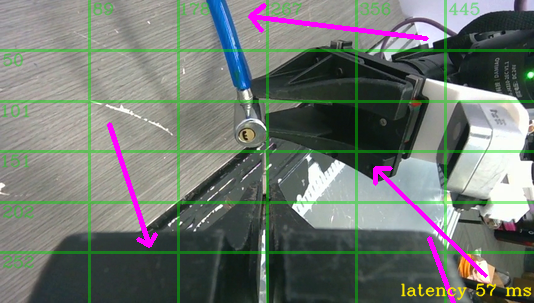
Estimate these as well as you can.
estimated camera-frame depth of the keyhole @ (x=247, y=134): 0.192 m
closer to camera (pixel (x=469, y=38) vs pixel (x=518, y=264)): Pixel (x=469, y=38)
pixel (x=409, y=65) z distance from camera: 0.220 m
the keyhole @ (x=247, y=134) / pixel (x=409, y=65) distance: 0.145 m
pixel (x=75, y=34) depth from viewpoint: 0.239 m
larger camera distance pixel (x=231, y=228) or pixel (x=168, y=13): Pixel (x=168, y=13)
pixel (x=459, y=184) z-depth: 0.148 m
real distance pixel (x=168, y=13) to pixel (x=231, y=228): 0.289 m
